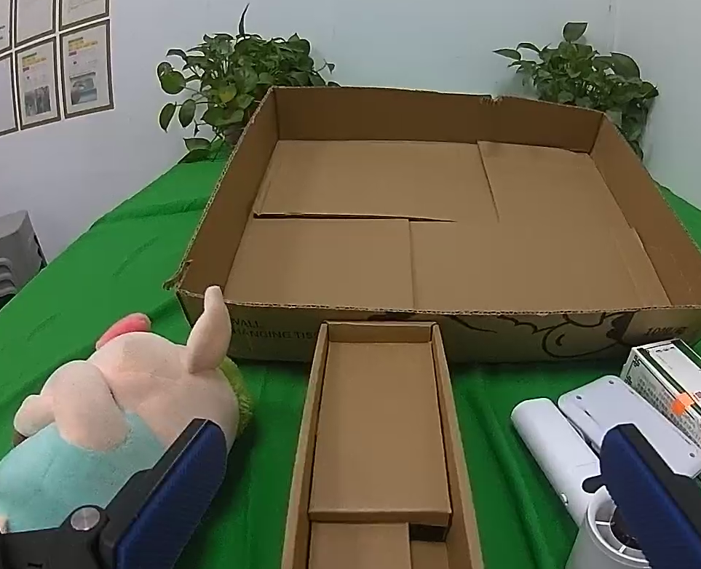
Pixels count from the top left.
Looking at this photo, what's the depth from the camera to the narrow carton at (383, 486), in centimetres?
19.4 cm

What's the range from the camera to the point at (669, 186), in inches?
33.5 in

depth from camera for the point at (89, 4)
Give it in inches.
41.7 in

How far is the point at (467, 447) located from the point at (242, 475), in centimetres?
13.9 cm

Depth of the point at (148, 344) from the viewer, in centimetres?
22.3 cm

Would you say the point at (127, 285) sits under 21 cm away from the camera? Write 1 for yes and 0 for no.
0

